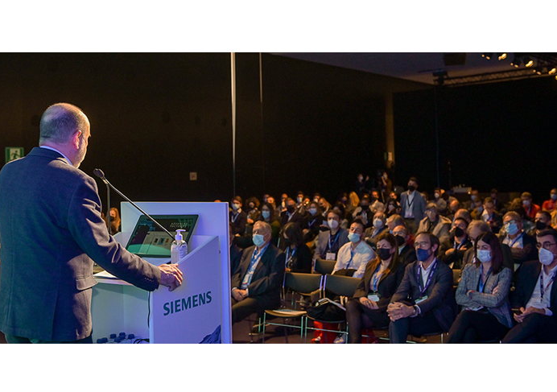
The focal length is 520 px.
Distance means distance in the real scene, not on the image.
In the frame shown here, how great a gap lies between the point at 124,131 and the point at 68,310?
9.63 metres

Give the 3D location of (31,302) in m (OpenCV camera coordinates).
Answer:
(-1.03, 0.44, 2.18)

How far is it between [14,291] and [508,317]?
352cm

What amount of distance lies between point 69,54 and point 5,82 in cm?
151

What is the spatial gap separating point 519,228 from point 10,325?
5645mm

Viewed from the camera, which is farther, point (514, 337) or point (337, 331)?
point (337, 331)

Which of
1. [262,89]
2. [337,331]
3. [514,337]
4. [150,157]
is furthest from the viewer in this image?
[262,89]

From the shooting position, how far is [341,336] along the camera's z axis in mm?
4992

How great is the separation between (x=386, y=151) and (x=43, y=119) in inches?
652

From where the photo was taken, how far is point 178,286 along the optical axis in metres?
2.89

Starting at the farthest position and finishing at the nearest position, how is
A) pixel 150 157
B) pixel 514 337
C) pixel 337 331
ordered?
pixel 150 157, pixel 337 331, pixel 514 337

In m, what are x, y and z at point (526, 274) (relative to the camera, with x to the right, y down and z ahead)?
(2.02, 0.64, 4.26)

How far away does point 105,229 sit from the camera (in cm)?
225

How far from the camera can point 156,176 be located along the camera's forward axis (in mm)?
12070

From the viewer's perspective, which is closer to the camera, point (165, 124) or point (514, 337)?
point (514, 337)

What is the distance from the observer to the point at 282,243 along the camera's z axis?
7.40m

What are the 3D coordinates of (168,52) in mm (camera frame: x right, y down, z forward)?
(-2534, -3305, 12095)

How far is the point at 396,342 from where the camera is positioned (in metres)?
4.21

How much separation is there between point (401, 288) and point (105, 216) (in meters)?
6.28

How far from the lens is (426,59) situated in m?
15.3

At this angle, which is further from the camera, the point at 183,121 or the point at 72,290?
the point at 183,121

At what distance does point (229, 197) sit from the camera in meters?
13.3

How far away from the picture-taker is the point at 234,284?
5.46 metres
